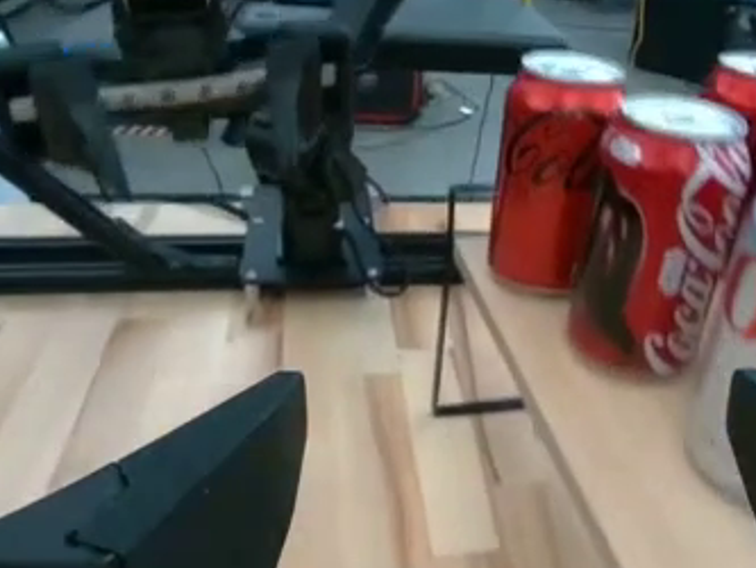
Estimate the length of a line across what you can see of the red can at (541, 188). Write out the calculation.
Real span ≈ 12.7 cm
Edges: (516, 285), (576, 54)
Span in pixels = √((576 − 516)² + (285 − 54)²) = 239 px
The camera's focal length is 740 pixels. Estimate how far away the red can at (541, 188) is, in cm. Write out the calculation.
Distance = focal length × real span / span in pixels = 740 × 12.7 / 239 = 39.3 cm
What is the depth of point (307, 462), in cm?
49.0
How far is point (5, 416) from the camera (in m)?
0.504
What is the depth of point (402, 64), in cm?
104.6
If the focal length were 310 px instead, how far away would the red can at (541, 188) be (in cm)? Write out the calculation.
Distance = focal length × real span / span in pixels = 310 × 12.7 / 239 = 16.5 cm
